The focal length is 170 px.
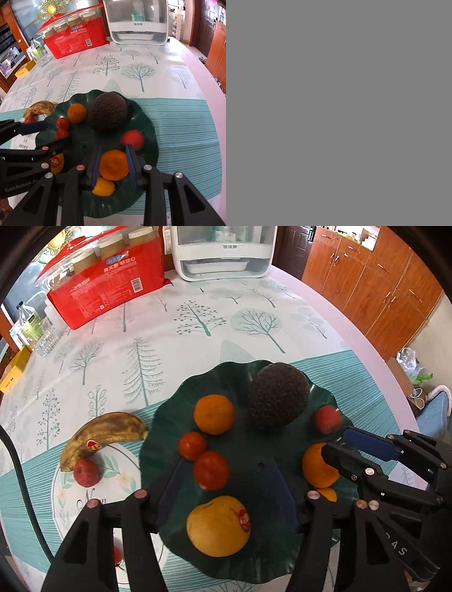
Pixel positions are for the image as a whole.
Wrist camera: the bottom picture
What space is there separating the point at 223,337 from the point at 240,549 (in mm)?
280

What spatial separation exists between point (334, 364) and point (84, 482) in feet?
1.31

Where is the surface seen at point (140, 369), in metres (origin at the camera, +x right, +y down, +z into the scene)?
(-0.124, -0.070, 0.226)

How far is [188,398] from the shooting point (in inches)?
7.23

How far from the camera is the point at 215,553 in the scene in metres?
0.11

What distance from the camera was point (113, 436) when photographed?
160 mm

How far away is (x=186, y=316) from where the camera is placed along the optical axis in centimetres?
27.6

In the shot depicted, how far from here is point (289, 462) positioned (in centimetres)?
17.2

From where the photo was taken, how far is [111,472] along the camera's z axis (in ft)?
0.55

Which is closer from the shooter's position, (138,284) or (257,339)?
(257,339)

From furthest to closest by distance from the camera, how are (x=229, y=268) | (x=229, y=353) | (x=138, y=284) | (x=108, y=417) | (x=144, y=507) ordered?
(x=229, y=268) > (x=138, y=284) > (x=229, y=353) > (x=108, y=417) > (x=144, y=507)

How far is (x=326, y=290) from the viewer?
1.26 meters

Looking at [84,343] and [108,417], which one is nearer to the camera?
[108,417]

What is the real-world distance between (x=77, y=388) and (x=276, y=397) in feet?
1.00

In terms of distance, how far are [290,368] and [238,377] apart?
0.07m

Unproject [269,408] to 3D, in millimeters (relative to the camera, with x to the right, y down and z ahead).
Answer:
(41, -7, 154)

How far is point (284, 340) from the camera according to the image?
10.10 inches
